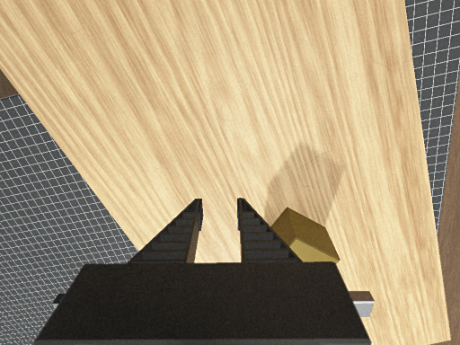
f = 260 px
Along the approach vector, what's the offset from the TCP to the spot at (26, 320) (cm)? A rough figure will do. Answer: 10cm
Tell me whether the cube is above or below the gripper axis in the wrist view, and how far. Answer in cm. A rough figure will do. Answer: 7cm down
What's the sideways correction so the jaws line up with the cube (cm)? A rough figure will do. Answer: 8cm to the right
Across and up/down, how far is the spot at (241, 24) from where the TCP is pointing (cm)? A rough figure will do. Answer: 2cm to the right; 11cm up
